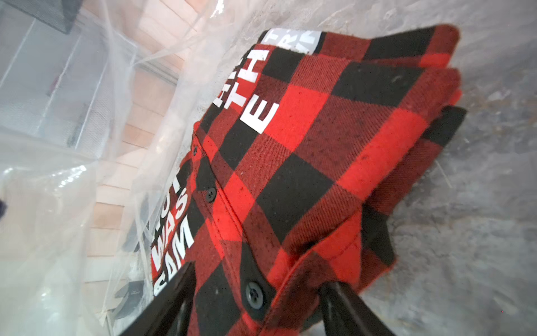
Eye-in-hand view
**What does the arm have to do, in the gripper's frame, to bring its fingertips to the plaid fabric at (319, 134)? Report lengths in centimeters.**
right 3.3 centimeters, up 5.6 centimeters and forward 3.6 centimeters

